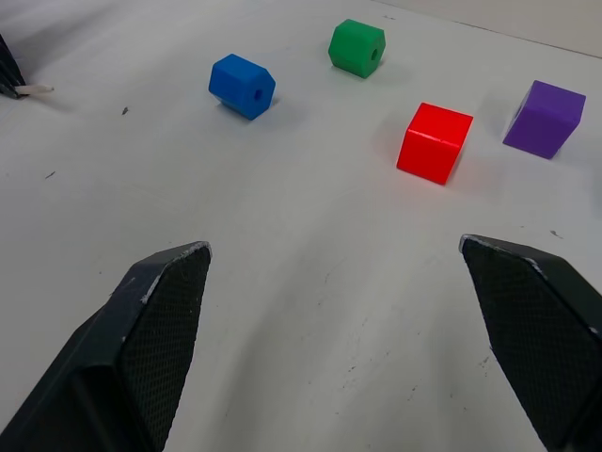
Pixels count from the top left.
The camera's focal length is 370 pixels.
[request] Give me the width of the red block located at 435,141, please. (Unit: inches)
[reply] 1.1 inches
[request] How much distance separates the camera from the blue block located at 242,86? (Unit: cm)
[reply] 21.4 centimeters
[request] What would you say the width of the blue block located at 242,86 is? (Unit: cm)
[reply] 4.1 centimeters
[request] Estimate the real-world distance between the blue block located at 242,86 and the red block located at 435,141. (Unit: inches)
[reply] 4.4 inches
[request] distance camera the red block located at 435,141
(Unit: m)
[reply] 0.186 meters
